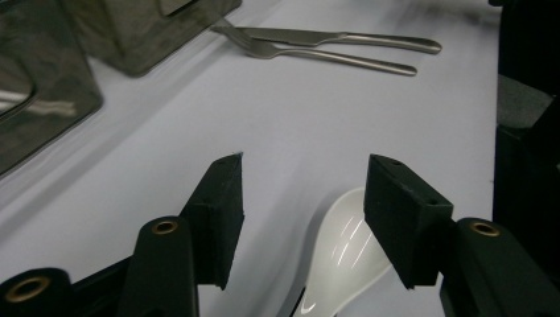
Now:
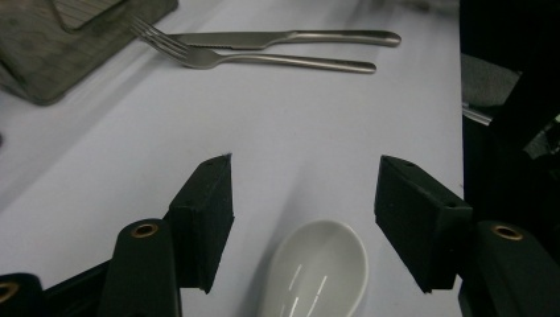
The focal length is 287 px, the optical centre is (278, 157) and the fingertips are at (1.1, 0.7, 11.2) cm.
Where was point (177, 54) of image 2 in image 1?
[242, 44]
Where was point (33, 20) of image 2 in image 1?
[143, 6]
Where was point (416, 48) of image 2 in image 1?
[458, 56]
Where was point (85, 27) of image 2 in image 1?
[174, 14]
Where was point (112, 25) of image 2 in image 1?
[191, 15]
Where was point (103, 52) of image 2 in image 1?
[181, 37]
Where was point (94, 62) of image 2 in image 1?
[173, 45]
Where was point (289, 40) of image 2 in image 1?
[340, 40]
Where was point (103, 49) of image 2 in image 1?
[181, 35]
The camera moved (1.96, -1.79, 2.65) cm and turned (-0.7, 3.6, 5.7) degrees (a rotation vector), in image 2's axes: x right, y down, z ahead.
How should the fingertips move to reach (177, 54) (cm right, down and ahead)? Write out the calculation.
Match in image 1: (242, 44)
Lens distortion: small
Corrected for the turn = (242, 44) rotated by (0.7, -3.6, -5.7) degrees = (212, 44)
Shift in x = 212 - 177 = 35 px
Pixels from centre = 212 - 278 = -66 px
Depth = (focal length * move right - pixels from centre * move ahead) / shift = (287 * 1.96 - (-66) * 2.65) / 35 = (562.52 - (-174.9)) / 35 = 737.42 / 35 = 21.1 cm
Right of the camera = (x - centre x) * depth / focal length = (177 - 278) * 21.1 / 287 = -7.4 cm
Down from the camera = (y - centre y) * depth / focal length = (54 - 157) * 21.1 / 287 = -7.6 cm
Offset = (right, down, depth) - fingertips = (-7.4, -7.6, 21.1) - (1.1, 0.7, 11.2) = (-8.5, -8.3, 9.9) cm
If I closed now, would that point be between the fingertips? no
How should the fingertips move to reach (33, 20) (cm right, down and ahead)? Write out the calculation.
Match in image 1: (143, 6)
Lens distortion: small
Corrected for the turn = (143, 6) rotated by (0.7, -3.6, -5.7) degrees = (104, 12)
Shift in x = 104 - 33 = 71 px
Pixels from centre = 104 - 278 = -174 px
Depth = (focal length * move right - pixels from centre * move ahead) / shift = (287 * 1.96 - (-174) * 2.65) / 71 = (562.52 - (-461.1)) / 71 = 1023.62 / 71 = 14.4 cm
Right of the camera: about -12.4 cm
Down from the camera: about -7.0 cm
Offset = (right, down, depth) - fingertips = (-12.4, -7.0, 14.4) - (1.1, 0.7, 11.2) = (-13.5, -7.7, 3.2) cm
If I closed now, would that point be between the fingertips? no
